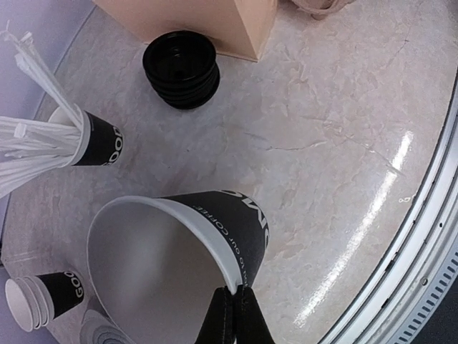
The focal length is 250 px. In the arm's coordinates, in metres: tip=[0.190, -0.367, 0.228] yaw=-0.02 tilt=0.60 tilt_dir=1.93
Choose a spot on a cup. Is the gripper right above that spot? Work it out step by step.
Cup: pixel (161, 254)
Where the gripper would land: (276, 228)
Gap right in the image ≈ -0.057 m
Gap up in the image ≈ 0.006 m, ignoring height (the point only appears below the landing spot because of the viewpoint)
Image right, in the arm's axes = (cos(yaw), sin(yaw)) = (cos(-0.02), sin(-0.02)) = (1.000, -0.020)
Image up, in the arm's axes = (-sin(yaw), cos(yaw)) = (0.020, 1.000)
Move = gap right × image right + gap up × image up = -0.057 × (1.000, -0.020) + 0.006 × (0.020, 1.000) = (-0.057, 0.007) m
Goal = tip + move = (0.190, -0.367) + (-0.057, 0.007) = (0.133, -0.360) m
Distance to move = √((-0.057)² + 0.007²) = 0.057 m
Lined up (within 0.02 m)? 0.057 ≥ 0.02, so no
